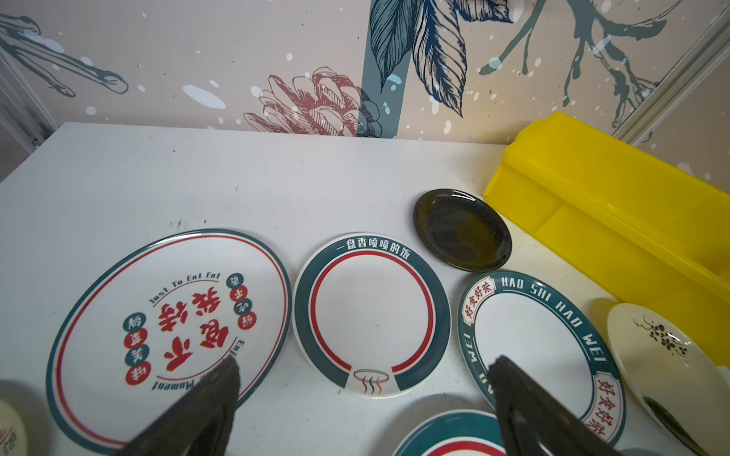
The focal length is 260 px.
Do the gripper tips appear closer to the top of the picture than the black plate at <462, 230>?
Nope.
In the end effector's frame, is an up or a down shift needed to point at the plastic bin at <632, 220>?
Down.
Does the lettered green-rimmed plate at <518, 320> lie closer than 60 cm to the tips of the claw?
Yep.
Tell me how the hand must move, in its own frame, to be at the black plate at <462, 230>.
15.9 cm to the right; 10.2 cm down; 28.9 cm forward.
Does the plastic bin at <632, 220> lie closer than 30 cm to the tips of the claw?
Nope.
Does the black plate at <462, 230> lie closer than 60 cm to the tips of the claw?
Yep.
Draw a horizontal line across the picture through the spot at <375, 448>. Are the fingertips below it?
Nope.
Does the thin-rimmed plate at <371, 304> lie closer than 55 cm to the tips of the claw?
Yep.
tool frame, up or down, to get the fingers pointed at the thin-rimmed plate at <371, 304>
Down.
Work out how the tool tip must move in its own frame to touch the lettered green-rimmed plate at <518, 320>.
19.9 cm to the right; 16.1 cm down; 17.3 cm forward.
